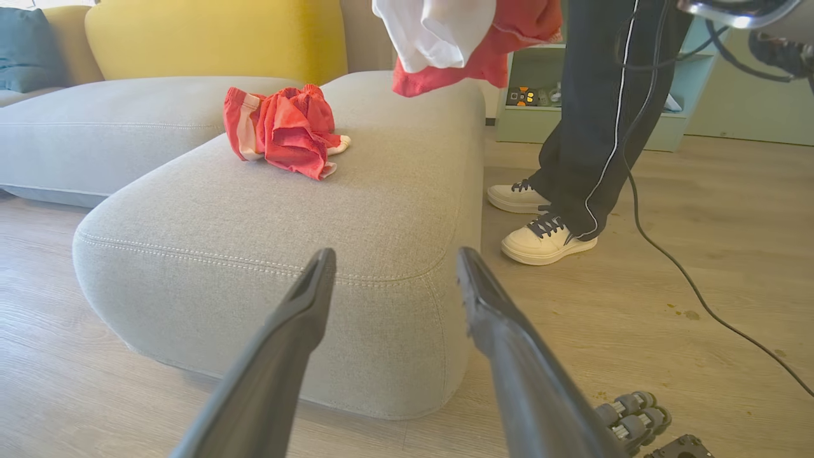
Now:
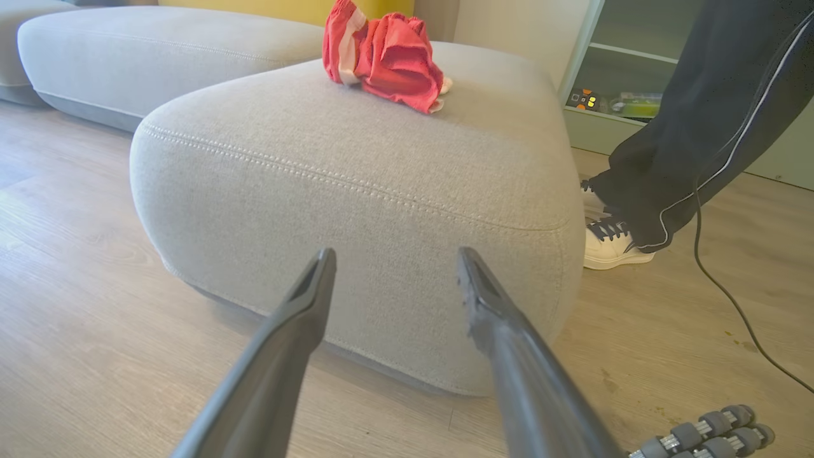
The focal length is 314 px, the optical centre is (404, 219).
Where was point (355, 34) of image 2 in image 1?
[251, 115]
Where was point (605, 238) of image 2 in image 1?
[544, 234]
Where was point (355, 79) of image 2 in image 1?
[257, 155]
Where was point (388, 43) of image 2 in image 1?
[275, 124]
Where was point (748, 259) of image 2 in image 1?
[692, 226]
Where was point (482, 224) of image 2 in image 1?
[358, 282]
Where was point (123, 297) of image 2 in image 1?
[100, 376]
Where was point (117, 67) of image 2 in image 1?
[67, 154]
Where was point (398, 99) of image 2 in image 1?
[295, 170]
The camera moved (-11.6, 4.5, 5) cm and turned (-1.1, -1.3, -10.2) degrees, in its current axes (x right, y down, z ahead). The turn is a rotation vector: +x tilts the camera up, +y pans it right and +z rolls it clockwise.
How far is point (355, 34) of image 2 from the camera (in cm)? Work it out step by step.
Same point in image 1: (251, 115)
Lens distortion: small
Corrected for the turn = (251, 115) rotated by (1.1, 1.3, 10.2) degrees = (280, 85)
Shift in x = 280 - 355 = -75 px
Pixels from centre = 280 - 404 = -124 px
Depth = (focal length * move right - pixels from centre * move ahead) / shift = (314 * (-11.6) - (-124) * 5) / (-75) = (-3642.4 - (-620)) / (-75) = -3022.4 / (-75) = 40.3 cm
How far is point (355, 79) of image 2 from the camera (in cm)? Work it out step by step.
Same point in image 1: (257, 155)
Lens distortion: small
Corrected for the turn = (257, 155) rotated by (1.1, 1.3, 10.2) degrees = (279, 125)
Shift in x = 279 - 355 = -76 px
Pixels from centre = 279 - 404 = -125 px
Depth = (focal length * move right - pixels from centre * move ahead) / shift = (314 * (-11.6) - (-125) * 5) / (-76) = (-3642.4 - (-625)) / (-76) = -3017.4 / (-76) = 39.7 cm
